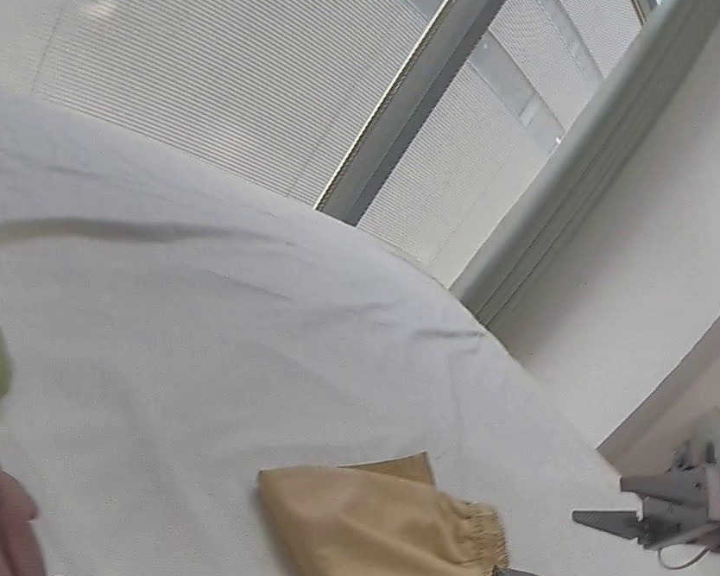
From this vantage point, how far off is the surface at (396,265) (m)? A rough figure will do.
approx. 1.4 meters
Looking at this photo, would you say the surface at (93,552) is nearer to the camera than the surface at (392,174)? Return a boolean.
true
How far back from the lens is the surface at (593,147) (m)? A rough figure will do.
approx. 1.9 meters
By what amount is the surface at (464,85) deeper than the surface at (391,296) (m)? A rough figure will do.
approx. 0.5 meters
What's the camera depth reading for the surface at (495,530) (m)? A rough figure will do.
approx. 0.4 meters
